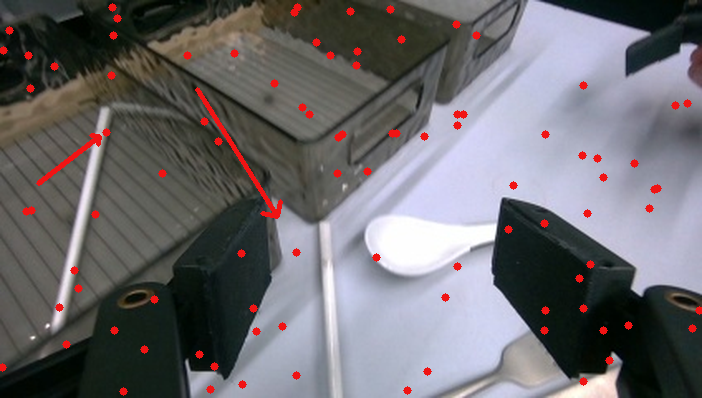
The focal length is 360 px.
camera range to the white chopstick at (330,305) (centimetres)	21.3
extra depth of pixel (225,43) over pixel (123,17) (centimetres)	7.4
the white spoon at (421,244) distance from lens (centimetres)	23.4
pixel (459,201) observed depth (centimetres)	26.5
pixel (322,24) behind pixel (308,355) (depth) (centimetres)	14.7
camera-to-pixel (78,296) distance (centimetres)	21.0
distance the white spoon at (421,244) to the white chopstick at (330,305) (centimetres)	7.0
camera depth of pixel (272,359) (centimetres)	19.4
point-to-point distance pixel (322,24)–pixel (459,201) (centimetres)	21.5
